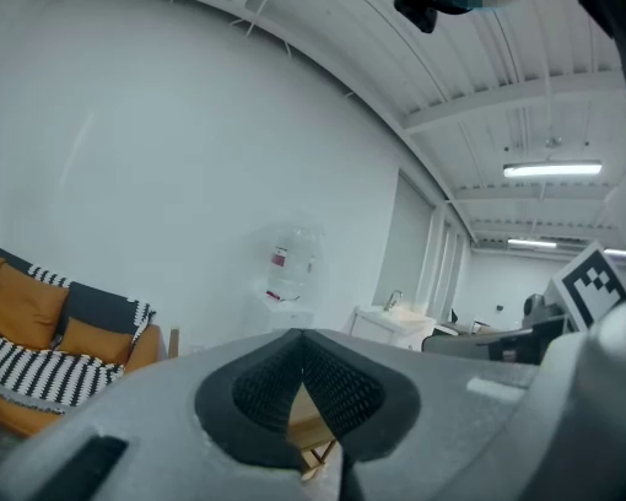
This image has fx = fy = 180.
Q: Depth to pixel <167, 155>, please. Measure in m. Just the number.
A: 0.79
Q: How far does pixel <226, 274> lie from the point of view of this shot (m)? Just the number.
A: 1.07
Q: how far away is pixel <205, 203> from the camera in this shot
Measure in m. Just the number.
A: 0.95
